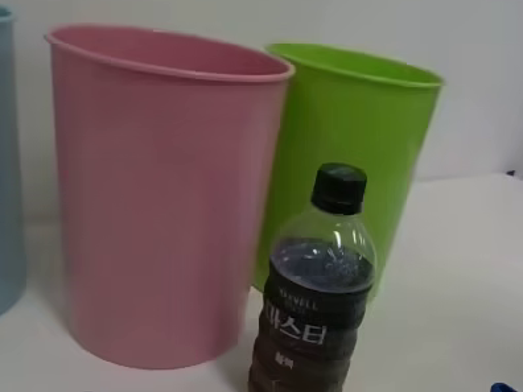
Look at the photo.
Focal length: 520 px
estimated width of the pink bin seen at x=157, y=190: 14.1 centimetres
